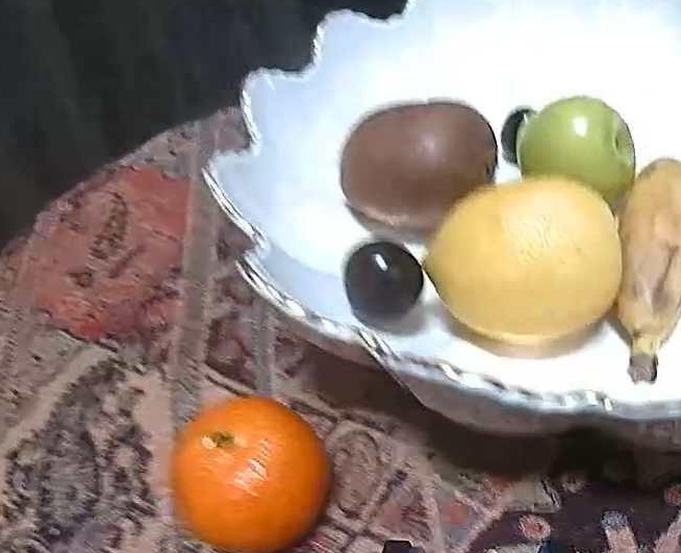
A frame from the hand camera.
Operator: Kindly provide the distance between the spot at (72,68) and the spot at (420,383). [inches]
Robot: 16.5 in
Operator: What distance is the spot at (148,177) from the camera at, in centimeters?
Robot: 36.9 cm
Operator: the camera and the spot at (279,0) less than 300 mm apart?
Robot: no
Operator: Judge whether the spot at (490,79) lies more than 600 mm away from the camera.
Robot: no
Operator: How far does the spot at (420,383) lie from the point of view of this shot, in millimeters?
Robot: 145 mm
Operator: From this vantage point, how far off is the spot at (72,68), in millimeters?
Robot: 443 mm
